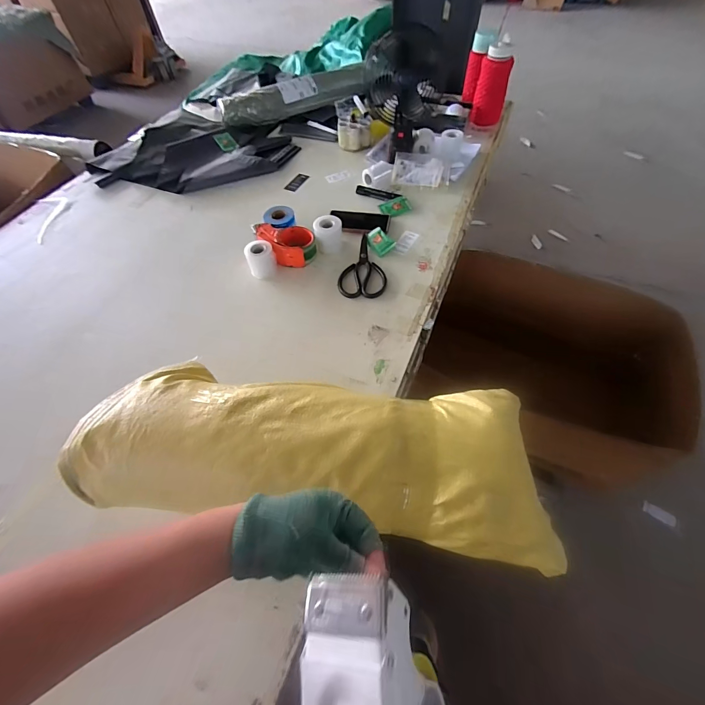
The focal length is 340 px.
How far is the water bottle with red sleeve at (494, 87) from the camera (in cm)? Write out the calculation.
Opposite edges: (505, 35), (483, 128)
Real span ≈ 31.9 cm
Apparent span = sqrt((505 - 483)^2 + (128 - 35)^2) = 96 px
Depth = focal length * real span / apparent span = 340 * 31.9 / 96 = 113.0 cm
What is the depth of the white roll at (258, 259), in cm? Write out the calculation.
Opposite edges: (254, 240), (267, 279)
Real span ≈ 9.6 cm
Apparent span = sqrt((267 - 254)^2 + (279 - 240)^2) = 41 px
Depth = focal length * real span / apparent span = 340 * 9.6 / 41 = 79.6 cm
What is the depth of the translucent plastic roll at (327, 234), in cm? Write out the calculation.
Opposite edges: (328, 214), (328, 253)
Real span ≈ 9.7 cm
Apparent span = 253 - 214 = 39 px
Depth = focal length * real span / apparent span = 340 * 9.7 / 39 = 84.6 cm
